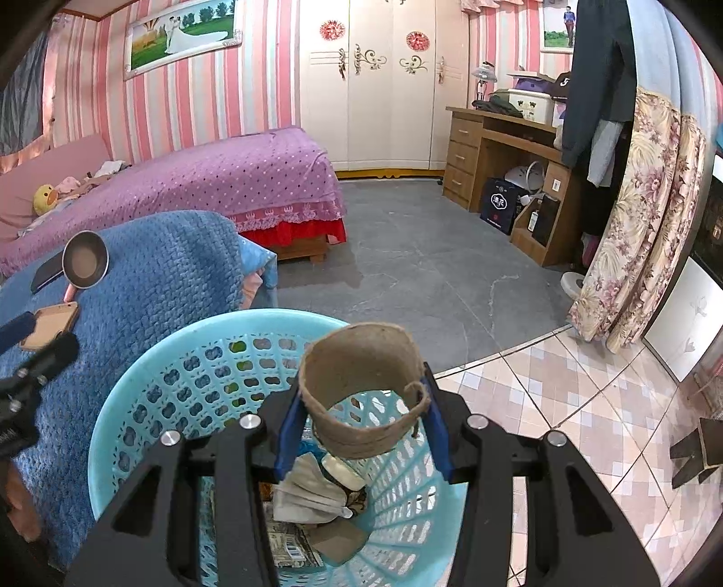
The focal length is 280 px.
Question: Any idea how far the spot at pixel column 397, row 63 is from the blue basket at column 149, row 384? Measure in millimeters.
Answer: Roughly 2637 millimeters.

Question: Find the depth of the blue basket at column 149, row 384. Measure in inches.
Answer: Roughly 6.6 inches.

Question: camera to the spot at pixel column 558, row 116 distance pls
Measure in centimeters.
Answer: Roughly 110.3 centimeters.

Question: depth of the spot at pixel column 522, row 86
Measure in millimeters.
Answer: Roughly 1249 millimeters.

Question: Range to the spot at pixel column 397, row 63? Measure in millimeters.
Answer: Roughly 1745 millimeters.

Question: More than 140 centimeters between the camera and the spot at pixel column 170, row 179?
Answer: No.

